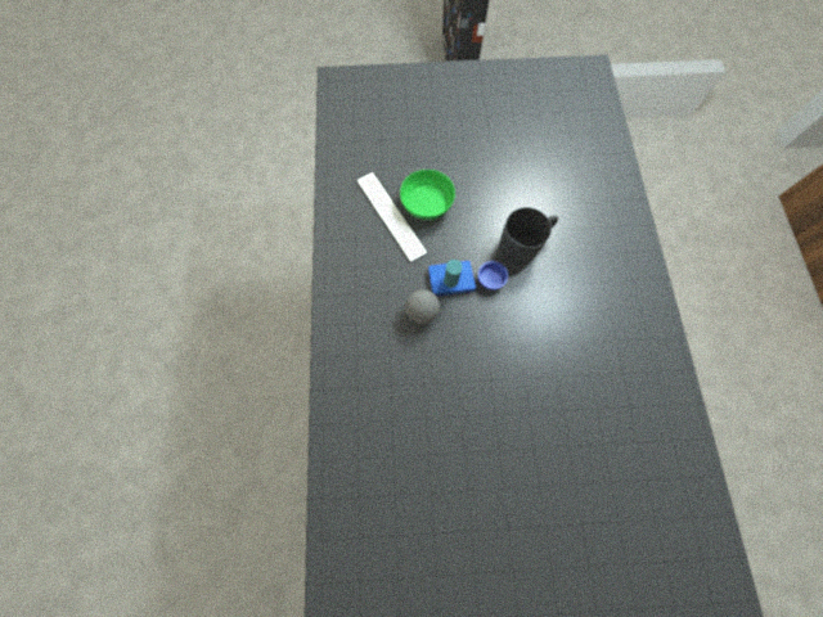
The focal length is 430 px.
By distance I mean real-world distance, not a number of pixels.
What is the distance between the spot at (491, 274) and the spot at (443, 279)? 8.9 cm
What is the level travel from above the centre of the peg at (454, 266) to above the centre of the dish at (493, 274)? 7.2 cm
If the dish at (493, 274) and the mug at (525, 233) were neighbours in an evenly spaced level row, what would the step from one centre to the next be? 8.3 cm
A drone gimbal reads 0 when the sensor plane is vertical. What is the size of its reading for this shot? 70 degrees
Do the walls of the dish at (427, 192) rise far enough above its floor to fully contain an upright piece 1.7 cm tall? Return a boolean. true
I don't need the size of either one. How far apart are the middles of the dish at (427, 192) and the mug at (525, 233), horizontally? 18.8 cm
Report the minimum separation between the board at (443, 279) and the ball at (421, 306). 0.8 cm
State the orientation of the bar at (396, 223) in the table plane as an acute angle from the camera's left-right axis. 59 degrees
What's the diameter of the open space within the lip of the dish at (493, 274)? 4.6 cm
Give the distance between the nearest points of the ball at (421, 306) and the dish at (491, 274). 8.3 cm
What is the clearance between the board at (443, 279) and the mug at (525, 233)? 6.1 cm
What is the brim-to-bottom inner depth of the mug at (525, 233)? 7.0 cm
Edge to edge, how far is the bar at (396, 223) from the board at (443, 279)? 2.9 cm
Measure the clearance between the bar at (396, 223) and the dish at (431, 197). 1.5 cm
